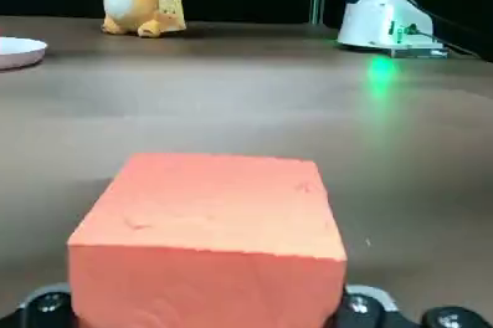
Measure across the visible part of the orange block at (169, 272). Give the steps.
Actual size ≈ 5.8 cm
Opposite edges: (70, 272), (344, 272)
Apparent size = 344 - 70 = 274 px
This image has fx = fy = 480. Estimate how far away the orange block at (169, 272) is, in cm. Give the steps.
Distance from the camera = focal length * actual size / apparent size = 480 * 5.8 / 274 = 10.2 cm
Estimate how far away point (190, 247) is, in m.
0.10
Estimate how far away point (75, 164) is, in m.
0.31
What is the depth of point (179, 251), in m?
0.10
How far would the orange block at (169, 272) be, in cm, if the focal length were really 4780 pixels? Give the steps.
Distance from the camera = focal length * actual size / apparent size = 4780 * 5.8 / 274 = 101.2 cm
